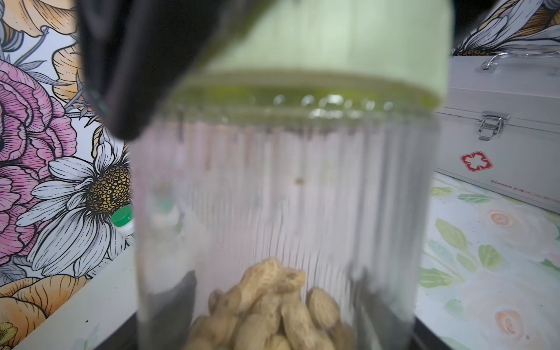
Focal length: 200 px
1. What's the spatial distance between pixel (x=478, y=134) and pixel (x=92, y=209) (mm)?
approximately 733 millimetres
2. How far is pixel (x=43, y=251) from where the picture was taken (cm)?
approximately 36.5 centimetres
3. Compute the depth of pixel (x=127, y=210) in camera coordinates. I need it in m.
approximately 0.393 metres
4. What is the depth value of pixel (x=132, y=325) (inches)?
approximately 2.6 inches
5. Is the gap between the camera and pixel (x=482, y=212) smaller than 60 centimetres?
yes
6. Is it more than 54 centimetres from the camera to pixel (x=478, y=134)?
no
